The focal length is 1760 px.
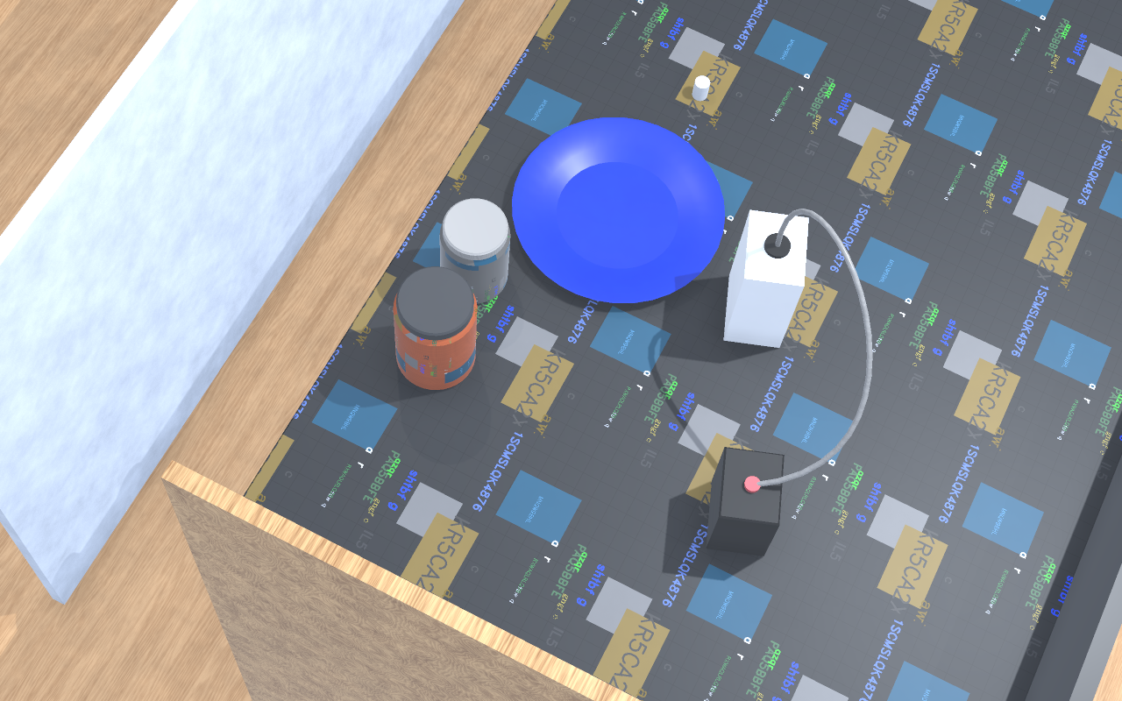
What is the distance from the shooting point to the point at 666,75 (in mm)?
2174

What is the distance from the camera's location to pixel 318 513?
1906 millimetres

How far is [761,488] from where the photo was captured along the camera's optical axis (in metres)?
1.84

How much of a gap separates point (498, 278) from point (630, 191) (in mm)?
218

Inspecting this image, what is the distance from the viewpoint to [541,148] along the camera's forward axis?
6.877 feet

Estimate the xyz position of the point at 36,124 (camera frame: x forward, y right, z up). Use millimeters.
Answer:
(2853, -851, 366)

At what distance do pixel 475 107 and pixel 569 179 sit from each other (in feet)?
2.81

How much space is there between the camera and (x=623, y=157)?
2113 millimetres

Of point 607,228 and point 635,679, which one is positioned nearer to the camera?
point 635,679

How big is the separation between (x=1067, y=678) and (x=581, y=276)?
69.9cm

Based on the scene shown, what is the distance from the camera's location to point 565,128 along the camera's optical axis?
6.920ft

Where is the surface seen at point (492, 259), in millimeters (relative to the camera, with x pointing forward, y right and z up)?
(1937, -76, 100)

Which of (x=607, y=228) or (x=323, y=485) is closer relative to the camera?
(x=323, y=485)

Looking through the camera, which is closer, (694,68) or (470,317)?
(470,317)

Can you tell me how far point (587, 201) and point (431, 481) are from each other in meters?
0.40

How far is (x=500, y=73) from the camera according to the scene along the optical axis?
116.06 inches

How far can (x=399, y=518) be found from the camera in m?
1.91

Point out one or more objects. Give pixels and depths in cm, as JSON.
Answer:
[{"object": "jar", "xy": [477, 245], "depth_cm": 192.2}]
